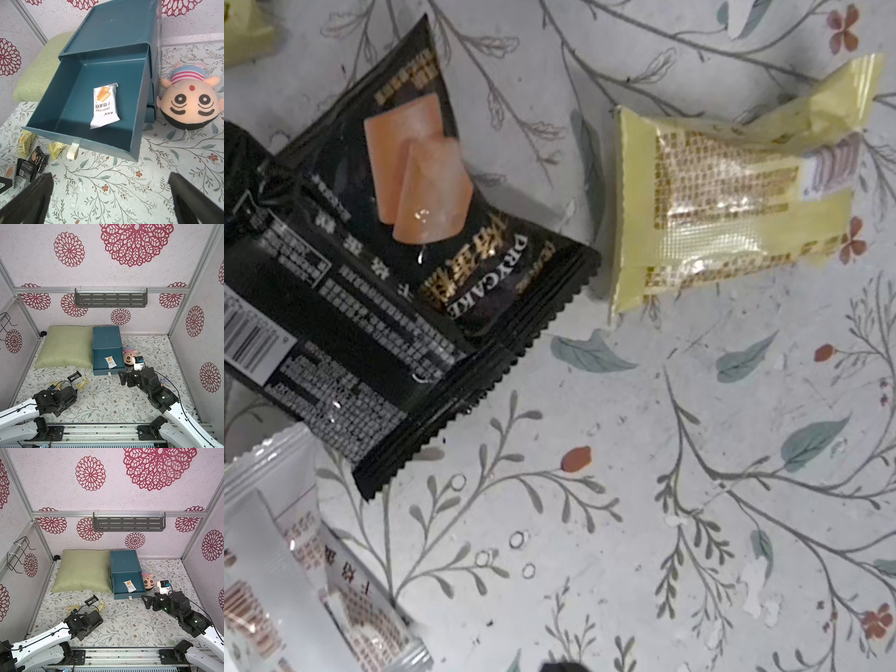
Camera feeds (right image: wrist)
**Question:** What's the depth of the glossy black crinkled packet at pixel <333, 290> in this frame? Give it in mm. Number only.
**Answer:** 128

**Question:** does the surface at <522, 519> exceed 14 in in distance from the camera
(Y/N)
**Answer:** N

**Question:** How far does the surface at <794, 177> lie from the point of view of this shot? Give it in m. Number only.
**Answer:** 0.190

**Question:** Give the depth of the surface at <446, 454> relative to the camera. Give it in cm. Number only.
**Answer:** 17.0

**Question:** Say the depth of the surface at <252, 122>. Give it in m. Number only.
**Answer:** 0.131

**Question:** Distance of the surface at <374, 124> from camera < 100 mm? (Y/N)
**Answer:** N

